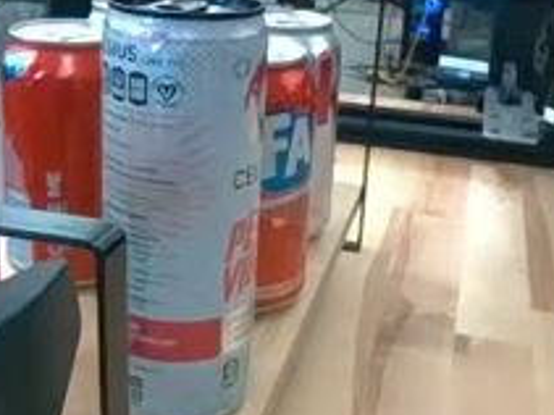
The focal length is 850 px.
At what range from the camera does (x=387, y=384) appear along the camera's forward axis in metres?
0.443

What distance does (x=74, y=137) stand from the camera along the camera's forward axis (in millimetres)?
389

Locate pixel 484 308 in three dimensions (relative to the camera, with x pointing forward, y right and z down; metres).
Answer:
(0.523, 0.128, 0.061)

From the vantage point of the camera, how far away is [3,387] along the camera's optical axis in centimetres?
8.7

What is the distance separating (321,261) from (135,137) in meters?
0.205

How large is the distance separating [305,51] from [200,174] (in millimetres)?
128

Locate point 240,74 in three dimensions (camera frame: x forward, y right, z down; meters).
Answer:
(0.280, -0.012, -0.044)

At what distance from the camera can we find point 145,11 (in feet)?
0.888

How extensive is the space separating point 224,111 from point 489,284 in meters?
0.325

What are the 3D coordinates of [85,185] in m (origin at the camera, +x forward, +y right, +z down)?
(0.399, -0.089, -0.011)

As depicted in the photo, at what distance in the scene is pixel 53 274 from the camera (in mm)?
103

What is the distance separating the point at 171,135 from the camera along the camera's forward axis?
27.9 cm

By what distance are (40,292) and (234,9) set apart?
20.0cm

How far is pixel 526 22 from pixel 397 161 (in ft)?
0.594

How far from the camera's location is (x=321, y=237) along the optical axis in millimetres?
490

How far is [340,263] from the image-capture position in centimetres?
57.1

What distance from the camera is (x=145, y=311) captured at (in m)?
0.305

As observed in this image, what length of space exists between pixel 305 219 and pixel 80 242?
253mm
